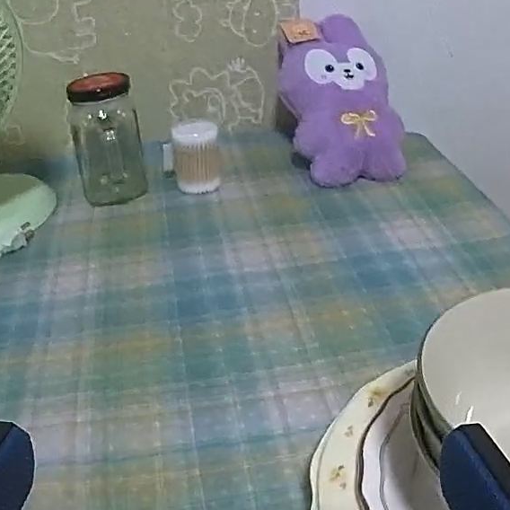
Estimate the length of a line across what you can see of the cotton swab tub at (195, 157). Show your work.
Actual size ≈ 8.5 cm
Opposite edges: (193, 120), (197, 194)
Apparent size = √((197 − 193)² + (194 − 120)²) = 74 px
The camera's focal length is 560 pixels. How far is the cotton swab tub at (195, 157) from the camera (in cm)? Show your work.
Depth = focal length × actual size / apparent size = 560 × 8.5 / 74 = 64.3 cm
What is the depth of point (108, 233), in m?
0.571
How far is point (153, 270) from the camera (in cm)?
51.3
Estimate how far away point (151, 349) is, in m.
0.427
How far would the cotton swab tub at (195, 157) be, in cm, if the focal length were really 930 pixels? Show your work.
Depth = focal length × actual size / apparent size = 930 × 8.5 / 74 = 106.8 cm
